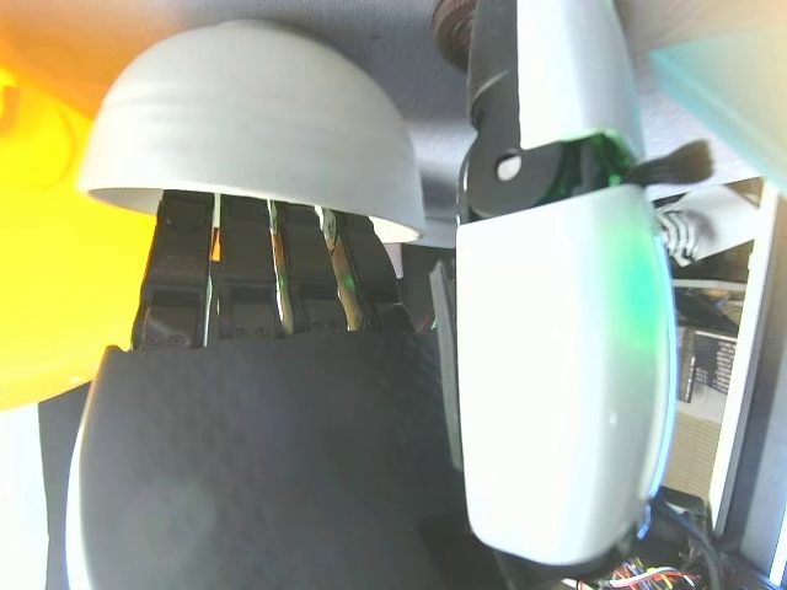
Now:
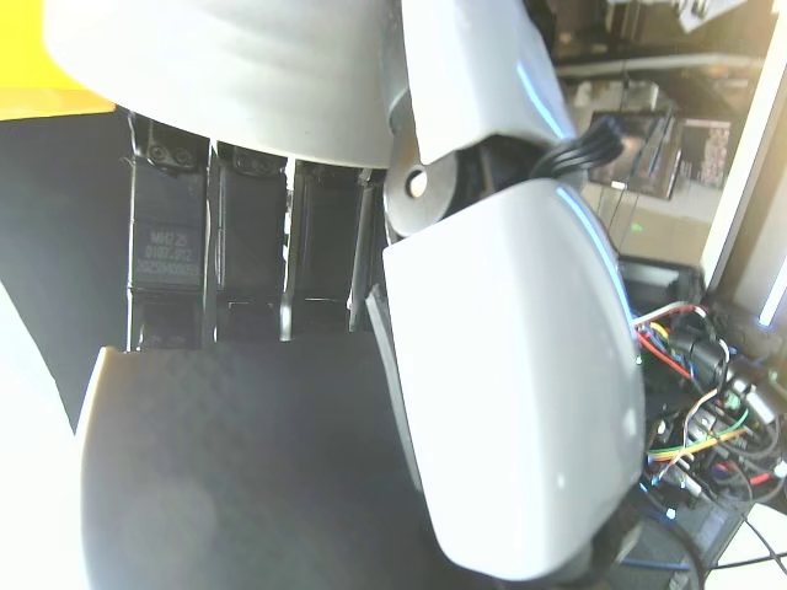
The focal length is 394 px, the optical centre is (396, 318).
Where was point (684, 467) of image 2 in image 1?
out of view
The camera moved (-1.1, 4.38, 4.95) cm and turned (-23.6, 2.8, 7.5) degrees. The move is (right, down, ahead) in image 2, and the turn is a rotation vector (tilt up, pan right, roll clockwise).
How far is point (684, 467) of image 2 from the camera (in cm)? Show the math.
In image 1: out of view, so can't triangulate
Depth by eye ≈ 38.2 cm
